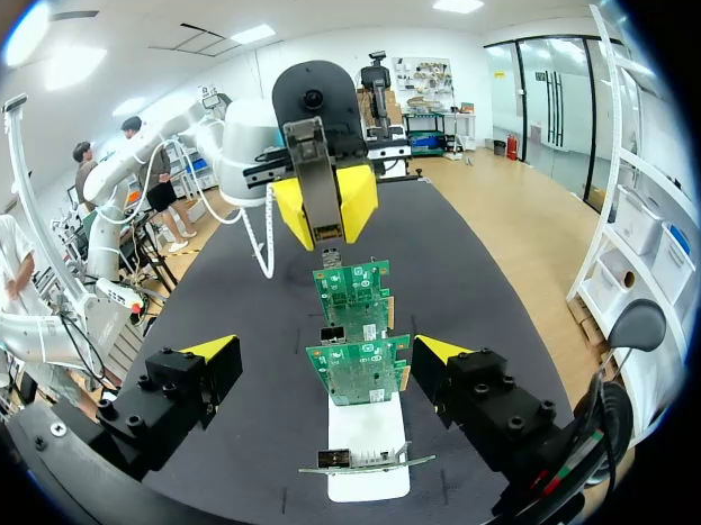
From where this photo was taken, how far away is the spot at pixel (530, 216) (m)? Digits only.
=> 1.76
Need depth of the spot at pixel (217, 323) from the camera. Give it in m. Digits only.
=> 0.36
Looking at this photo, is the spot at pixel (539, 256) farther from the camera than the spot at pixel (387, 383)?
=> yes
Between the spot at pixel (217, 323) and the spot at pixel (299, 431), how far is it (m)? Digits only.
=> 0.24
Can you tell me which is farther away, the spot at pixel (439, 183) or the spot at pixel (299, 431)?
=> spot at pixel (439, 183)
